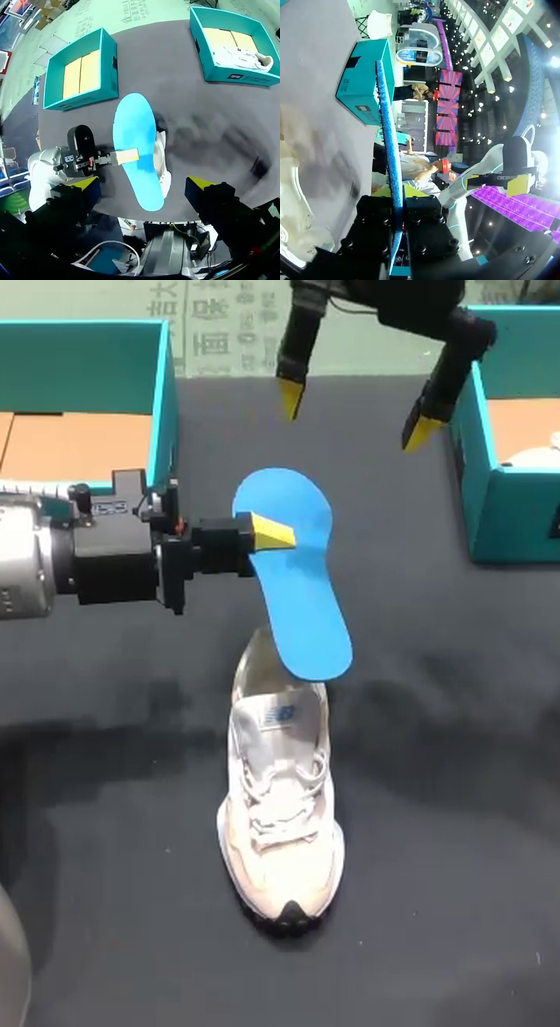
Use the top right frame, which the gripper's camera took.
Question: Which of the point at (x=367, y=62) and the point at (x=455, y=120) is the camera farther from?
Answer: point at (x=455, y=120)

Question: Measure the straight-line distance from the point at (x=502, y=94) to the point at (x=326, y=71). Give it in feet.
Answer: 17.9

Question: what depth is the point at (x=494, y=66) at
Give it in feet.
Answer: 12.5

Question: Find which of the point at (x=502, y=94) and the point at (x=478, y=92) lies farther from the camera.
Answer: point at (x=478, y=92)

Question: Quick check: how far is the point at (x=455, y=120) from the point at (x=367, y=62) (feet)?
Answer: 22.8

